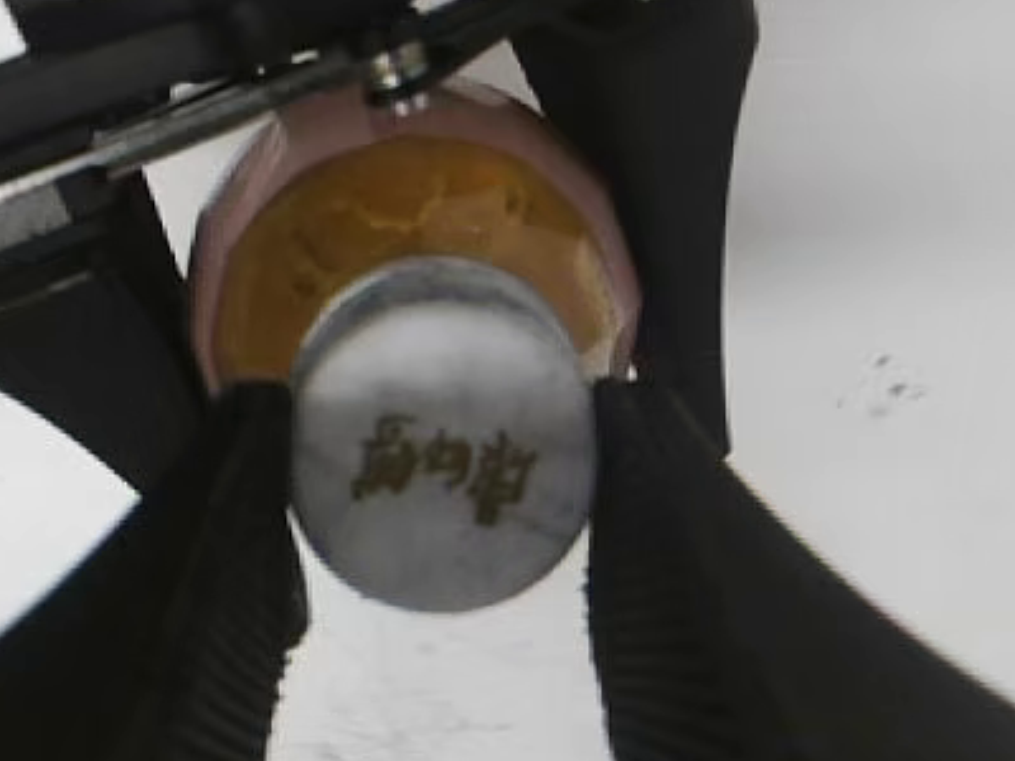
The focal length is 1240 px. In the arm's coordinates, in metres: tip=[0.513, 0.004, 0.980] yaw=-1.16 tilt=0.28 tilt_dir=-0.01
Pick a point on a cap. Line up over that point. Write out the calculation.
Cap: pixel (445, 465)
Going straight down, the gripper lands at: (446, 480)
Error right in the picture ≈ -0.002 m
Error up in the picture ≈ 0.005 m
Picture right, in the arm's axes = (cos(yaw), sin(yaw)) = (cos(-1.16), sin(-1.16)) = (0.399, -0.917)
Picture up, in the arm's axes = (-sin(yaw), cos(yaw)) = (0.917, 0.399)
Move = error right × picture right + error up × picture up = -0.002 × (0.399, -0.917) + 0.005 × (0.917, 0.399) = (0.004, 0.004) m
Target = tip + move = (0.513, 0.004) + (0.004, 0.004) = (0.517, 0.008) m
Length of the move = √(0.004² + 0.004²) = 0.006 m
Lined up before the move (within 0.02 m)? 0.006 < 0.02, so yes
